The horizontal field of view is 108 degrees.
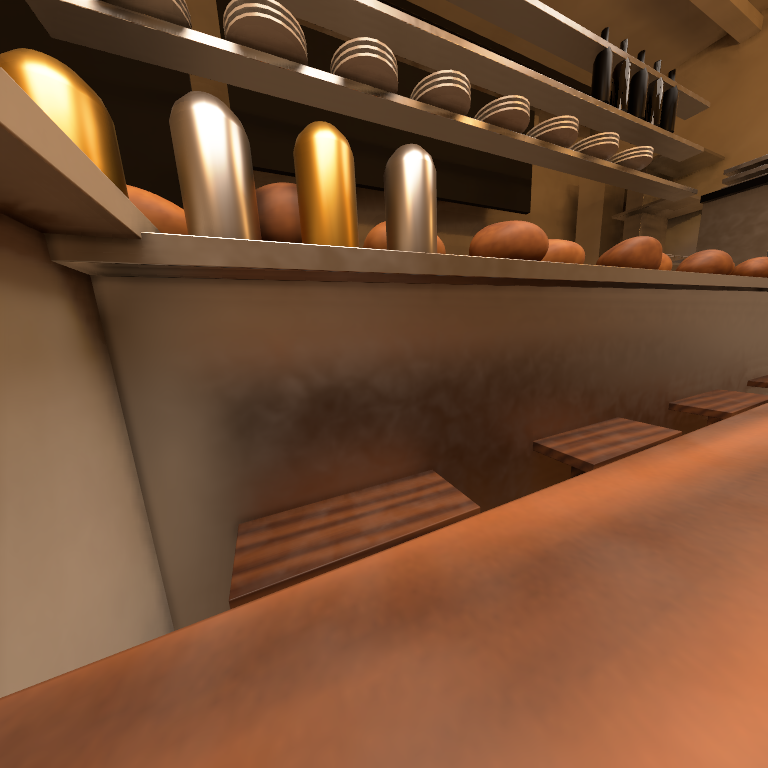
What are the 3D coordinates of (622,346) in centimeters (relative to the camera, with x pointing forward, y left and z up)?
(94.6, -82.2, 12.9)

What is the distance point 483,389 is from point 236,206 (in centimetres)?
64.3

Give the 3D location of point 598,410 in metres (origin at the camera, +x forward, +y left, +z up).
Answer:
(0.946, -0.740, -0.091)

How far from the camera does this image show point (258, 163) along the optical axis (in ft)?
6.050

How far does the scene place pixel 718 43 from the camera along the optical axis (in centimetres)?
262.9

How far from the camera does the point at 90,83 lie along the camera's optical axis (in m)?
1.476

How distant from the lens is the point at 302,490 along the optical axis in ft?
1.863

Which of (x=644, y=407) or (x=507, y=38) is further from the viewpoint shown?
(x=507, y=38)

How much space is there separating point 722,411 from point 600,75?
1.889 meters

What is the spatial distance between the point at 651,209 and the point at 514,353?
3.541 m

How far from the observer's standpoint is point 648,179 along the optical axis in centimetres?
181.6

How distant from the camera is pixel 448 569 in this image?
85 millimetres

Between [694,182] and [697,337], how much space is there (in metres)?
3.221

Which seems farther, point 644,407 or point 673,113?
point 673,113

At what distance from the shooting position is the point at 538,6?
1293 mm

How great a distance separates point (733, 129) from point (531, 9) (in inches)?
118.32

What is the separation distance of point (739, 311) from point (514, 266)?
1532mm

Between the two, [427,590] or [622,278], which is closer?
[427,590]

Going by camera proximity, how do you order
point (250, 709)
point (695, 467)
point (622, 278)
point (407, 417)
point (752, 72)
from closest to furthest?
point (250, 709) → point (695, 467) → point (407, 417) → point (622, 278) → point (752, 72)

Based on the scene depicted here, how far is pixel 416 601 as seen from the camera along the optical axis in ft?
0.248

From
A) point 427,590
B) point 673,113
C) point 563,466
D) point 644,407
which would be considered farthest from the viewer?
point 673,113

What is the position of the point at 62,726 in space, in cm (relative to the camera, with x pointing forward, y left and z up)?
(5.4, 6.4, -6.8)

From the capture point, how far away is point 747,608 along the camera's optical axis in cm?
6.9
